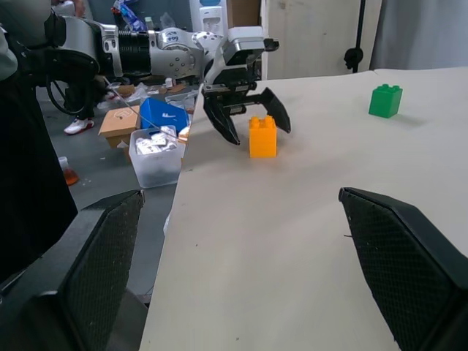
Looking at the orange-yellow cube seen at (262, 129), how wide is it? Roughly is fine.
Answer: Around 0.03 meters, I'd say.
